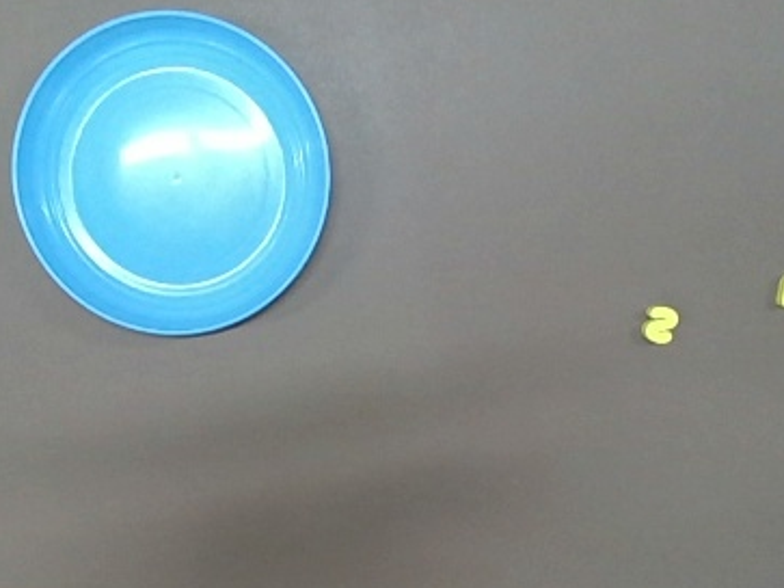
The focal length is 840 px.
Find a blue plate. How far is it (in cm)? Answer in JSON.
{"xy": [169, 141], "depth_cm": 52.9}
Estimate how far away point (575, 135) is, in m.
0.538
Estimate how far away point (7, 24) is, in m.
0.521
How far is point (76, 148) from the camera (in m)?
0.527
